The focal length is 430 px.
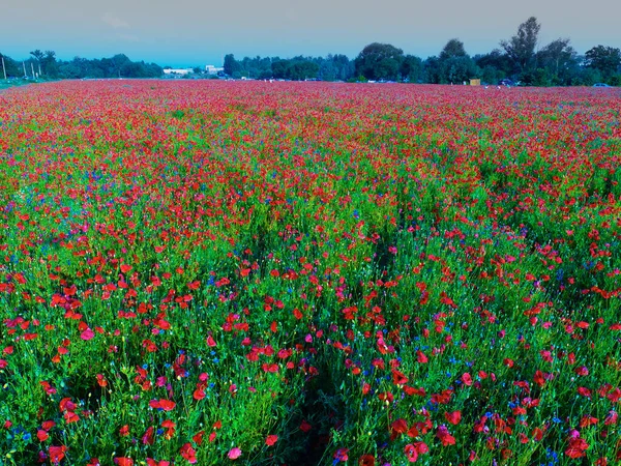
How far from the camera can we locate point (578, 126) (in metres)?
12.9

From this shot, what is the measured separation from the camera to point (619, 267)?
4.34m

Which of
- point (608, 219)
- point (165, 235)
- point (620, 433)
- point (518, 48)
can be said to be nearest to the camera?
point (620, 433)

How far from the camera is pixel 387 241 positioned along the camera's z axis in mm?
5355

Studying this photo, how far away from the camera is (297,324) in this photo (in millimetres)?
3365

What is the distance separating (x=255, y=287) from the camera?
364cm

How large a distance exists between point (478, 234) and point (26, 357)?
4.47 meters

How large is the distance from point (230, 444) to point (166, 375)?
25.6 inches

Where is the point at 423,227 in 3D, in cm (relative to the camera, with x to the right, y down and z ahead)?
(139, -7, 523)

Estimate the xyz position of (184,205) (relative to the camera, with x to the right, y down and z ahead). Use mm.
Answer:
(-1748, -381, 5941)

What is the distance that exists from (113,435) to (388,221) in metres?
4.16

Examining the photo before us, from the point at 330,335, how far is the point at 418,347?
63 centimetres

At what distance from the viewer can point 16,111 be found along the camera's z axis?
15.2 meters

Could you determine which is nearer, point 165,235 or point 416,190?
point 165,235

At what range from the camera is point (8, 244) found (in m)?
4.38

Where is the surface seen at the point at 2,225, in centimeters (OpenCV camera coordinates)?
(-340, -9, 471)

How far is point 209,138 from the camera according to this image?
1062 centimetres

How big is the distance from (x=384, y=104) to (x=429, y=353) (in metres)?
19.8

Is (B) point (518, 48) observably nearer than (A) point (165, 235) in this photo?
No

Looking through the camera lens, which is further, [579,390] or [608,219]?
[608,219]

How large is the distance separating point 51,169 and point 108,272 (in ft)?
14.0

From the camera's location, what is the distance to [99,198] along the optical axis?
5621 mm

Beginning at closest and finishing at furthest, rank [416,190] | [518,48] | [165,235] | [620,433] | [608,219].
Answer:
[620,433]
[165,235]
[608,219]
[416,190]
[518,48]
